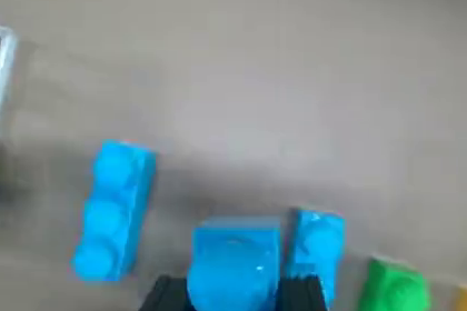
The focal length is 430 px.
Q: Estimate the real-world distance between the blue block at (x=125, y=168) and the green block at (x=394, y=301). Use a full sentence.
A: The straight-line distance between the blue block at (x=125, y=168) and the green block at (x=394, y=301) is 20.5 centimeters.
